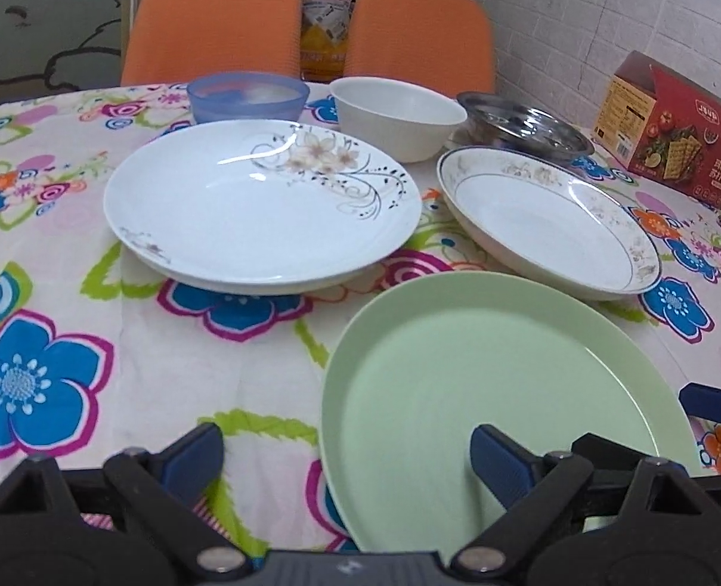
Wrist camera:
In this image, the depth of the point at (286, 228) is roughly 26 cm.
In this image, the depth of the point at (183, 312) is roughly 20 cm.
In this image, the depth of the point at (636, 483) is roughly 7 cm.
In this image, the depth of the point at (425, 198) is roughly 32 cm.
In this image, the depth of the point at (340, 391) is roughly 17 cm.
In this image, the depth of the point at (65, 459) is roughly 13 cm.
